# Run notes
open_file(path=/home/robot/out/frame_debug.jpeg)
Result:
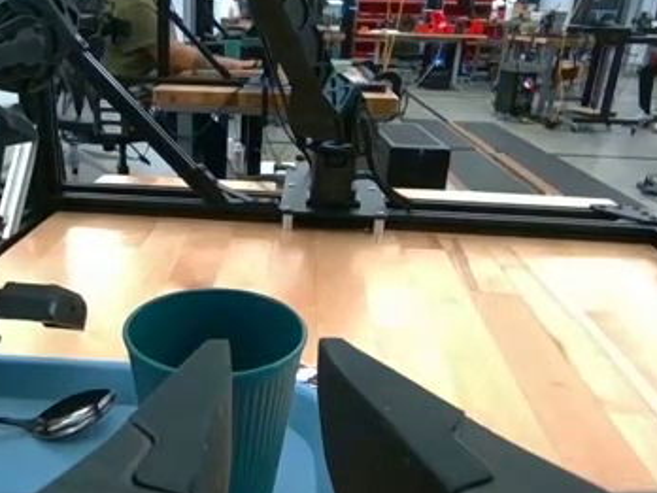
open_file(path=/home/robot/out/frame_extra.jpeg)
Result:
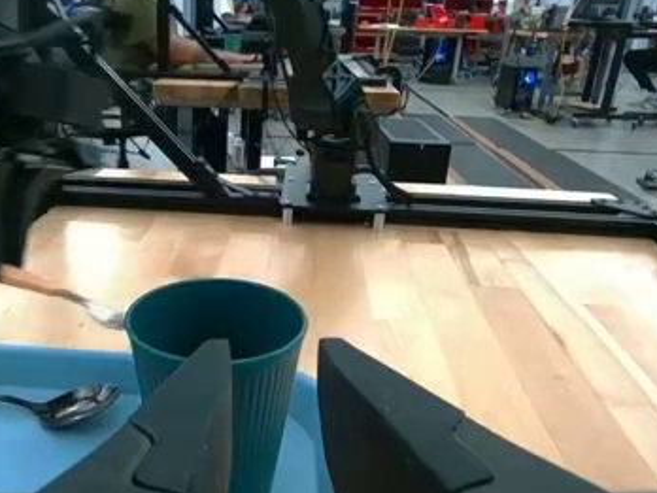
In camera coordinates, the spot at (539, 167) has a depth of 370 centimetres.
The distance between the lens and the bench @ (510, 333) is 52 centimetres.
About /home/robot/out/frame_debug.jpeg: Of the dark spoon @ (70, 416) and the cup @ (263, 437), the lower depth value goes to the cup.
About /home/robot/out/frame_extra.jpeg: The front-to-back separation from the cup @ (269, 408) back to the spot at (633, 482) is 10 centimetres.
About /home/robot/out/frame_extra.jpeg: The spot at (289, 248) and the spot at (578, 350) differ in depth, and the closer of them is the spot at (578, 350).
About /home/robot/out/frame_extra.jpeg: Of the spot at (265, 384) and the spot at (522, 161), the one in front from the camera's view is the spot at (265, 384).
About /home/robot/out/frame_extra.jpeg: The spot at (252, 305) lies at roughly 31 centimetres from the camera.
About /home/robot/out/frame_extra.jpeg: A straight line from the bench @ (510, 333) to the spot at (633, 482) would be 17 centimetres long.
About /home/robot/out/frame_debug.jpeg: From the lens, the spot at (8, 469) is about 31 centimetres away.
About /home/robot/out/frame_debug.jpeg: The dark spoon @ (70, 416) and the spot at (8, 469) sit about 5 centimetres from each other.
